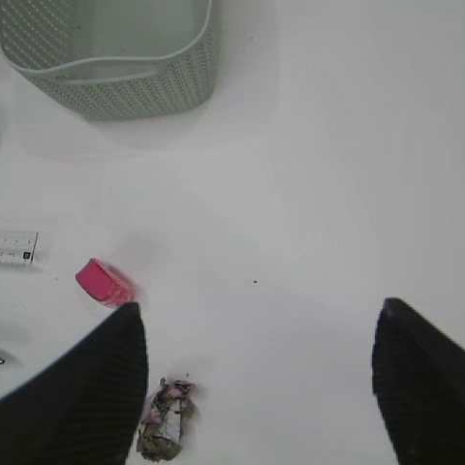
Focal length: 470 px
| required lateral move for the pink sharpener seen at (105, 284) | left |
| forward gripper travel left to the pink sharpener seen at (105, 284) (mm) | 182 |
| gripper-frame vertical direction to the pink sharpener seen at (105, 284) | down |
